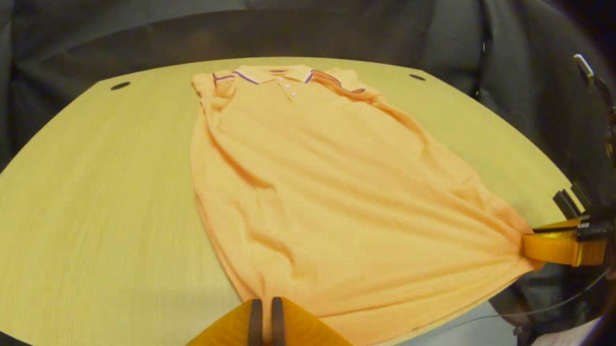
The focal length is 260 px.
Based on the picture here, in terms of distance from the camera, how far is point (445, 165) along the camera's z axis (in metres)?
0.29

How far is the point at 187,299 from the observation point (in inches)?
5.17

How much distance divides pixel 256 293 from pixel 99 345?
12.4 centimetres

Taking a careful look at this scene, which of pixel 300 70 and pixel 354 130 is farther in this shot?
pixel 300 70

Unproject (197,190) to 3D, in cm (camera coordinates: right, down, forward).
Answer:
(-9.9, 1.7, 21.1)

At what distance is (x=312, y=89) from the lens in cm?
44.3

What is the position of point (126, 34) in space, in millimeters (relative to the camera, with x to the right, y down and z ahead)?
(-537, -532, 523)

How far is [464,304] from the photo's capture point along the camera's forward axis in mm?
146

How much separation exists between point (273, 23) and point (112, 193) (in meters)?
0.71

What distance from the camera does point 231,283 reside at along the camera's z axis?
14.8 centimetres

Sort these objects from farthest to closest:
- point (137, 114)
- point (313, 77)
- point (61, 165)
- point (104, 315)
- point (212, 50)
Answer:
point (212, 50), point (313, 77), point (137, 114), point (61, 165), point (104, 315)

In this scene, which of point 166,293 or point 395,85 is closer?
point 166,293

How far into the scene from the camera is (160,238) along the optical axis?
0.17m

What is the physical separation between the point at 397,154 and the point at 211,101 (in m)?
0.28

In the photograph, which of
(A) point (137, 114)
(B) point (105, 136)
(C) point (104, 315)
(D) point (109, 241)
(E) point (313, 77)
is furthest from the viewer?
(E) point (313, 77)

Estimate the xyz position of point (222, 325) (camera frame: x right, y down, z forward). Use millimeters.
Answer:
(-39, 84, 95)

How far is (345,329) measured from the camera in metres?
0.13

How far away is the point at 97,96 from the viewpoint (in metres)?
0.42

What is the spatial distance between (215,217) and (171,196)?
0.06m

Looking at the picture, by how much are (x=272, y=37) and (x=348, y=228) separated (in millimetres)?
724

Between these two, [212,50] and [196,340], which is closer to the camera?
[196,340]

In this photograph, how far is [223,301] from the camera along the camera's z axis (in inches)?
5.35

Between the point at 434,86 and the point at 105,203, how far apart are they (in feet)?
2.65
